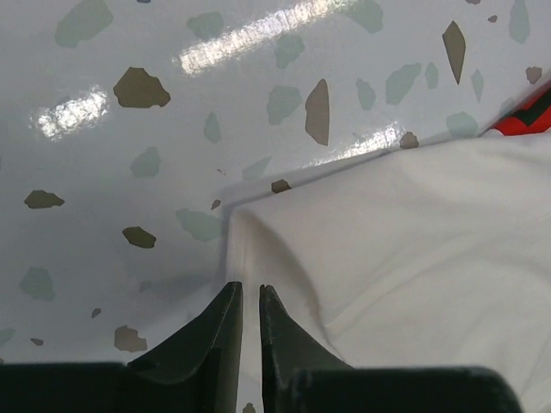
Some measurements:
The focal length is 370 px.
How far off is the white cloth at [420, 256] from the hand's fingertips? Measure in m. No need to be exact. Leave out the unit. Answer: 0.10
